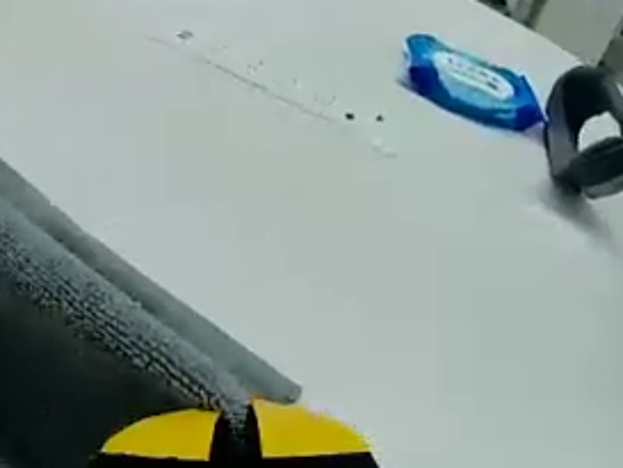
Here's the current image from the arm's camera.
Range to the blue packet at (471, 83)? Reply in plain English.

In this image, the depth of the blue packet at (471, 83) is roughly 52.3 centimetres.

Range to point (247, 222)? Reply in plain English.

In this image, the depth of point (247, 222) is roughly 33.5 centimetres.

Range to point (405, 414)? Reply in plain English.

In this image, the depth of point (405, 414) is roughly 27.5 centimetres.

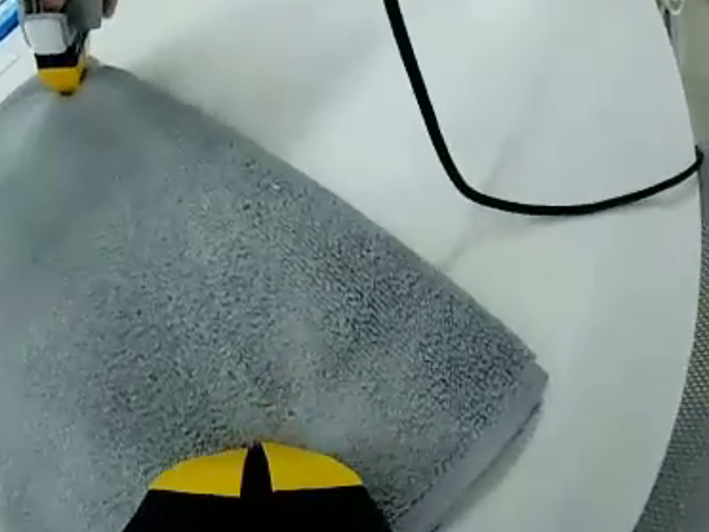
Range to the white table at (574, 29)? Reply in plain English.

In this image, the depth of the white table at (574, 29) is roughly 23.6 centimetres.

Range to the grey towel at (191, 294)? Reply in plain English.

In this image, the depth of the grey towel at (191, 294) is roughly 13.4 centimetres.

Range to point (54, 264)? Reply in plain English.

In this image, the depth of point (54, 264) is roughly 14.0 centimetres.

